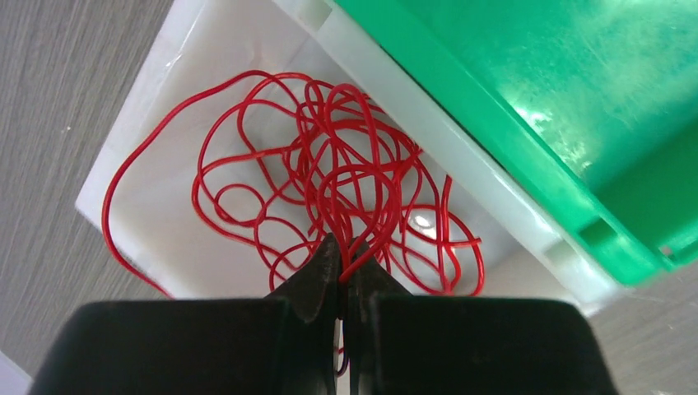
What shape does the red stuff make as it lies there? It forms a messy tangle of irregular loops and curves.
Compute the depth of the white bin seen at <164, 239> in camera coordinates. Reply in plain English. The white bin seen at <164, 239> appears at a camera distance of 138 millimeters.
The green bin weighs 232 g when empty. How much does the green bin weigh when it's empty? 232 g
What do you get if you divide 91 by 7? Dividing 91 by 7 gives 13.
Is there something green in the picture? Yes, there is.
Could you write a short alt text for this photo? A black gripper reaches over a tangle of thin red cable in a white container beside a green bin.
Is the point at <467, 85> more in the foreground than the point at <633, 46>? (Y/N) Y.
